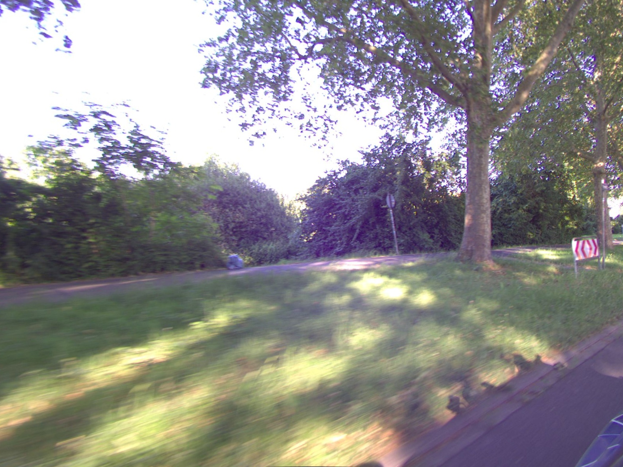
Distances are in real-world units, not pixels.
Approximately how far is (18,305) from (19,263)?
491cm

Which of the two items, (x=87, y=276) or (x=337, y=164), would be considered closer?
(x=87, y=276)

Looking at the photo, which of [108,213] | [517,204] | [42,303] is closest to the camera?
[42,303]

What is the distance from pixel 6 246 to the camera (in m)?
9.71

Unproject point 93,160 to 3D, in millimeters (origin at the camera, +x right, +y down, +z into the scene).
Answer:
(-5349, -1729, 9515)

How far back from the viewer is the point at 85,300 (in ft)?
19.4

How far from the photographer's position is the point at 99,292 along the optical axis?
6.56 m

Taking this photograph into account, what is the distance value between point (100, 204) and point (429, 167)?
701 inches

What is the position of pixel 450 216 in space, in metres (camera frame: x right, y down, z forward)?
(7.45, -0.88, 20.64)

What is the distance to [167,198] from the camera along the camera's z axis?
11.0 m

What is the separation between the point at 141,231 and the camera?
10.5 m

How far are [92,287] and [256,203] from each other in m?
17.0

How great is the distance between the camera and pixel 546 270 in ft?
37.1

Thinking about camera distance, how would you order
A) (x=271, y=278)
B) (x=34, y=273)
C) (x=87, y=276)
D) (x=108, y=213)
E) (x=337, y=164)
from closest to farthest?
(x=271, y=278), (x=34, y=273), (x=87, y=276), (x=108, y=213), (x=337, y=164)

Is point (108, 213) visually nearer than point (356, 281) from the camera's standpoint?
No

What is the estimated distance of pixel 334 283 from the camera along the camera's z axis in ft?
25.8

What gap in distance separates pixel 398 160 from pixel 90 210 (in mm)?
17021

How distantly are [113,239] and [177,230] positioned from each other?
214 cm

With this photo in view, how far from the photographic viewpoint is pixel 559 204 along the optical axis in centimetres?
3263

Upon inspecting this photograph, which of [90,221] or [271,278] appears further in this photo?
[90,221]

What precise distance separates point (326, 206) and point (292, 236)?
9.23 ft

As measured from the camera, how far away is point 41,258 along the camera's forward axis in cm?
870

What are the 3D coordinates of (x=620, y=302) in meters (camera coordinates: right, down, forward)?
(5.78, 1.24, 7.21)
